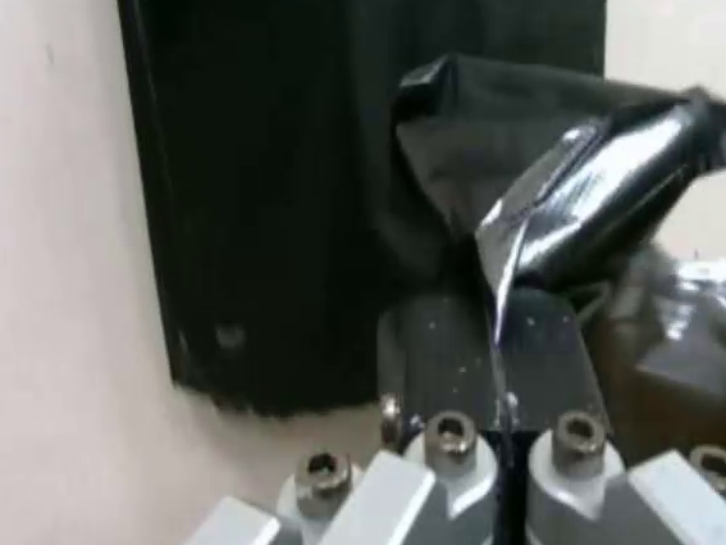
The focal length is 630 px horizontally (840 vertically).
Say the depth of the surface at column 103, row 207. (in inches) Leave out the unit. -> 15.4
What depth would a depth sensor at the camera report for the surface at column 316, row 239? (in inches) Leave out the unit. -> 15.1
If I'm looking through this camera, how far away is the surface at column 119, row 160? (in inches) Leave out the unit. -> 15.1
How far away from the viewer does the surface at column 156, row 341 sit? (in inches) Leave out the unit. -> 17.0
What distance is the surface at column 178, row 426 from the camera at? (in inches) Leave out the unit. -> 18.0
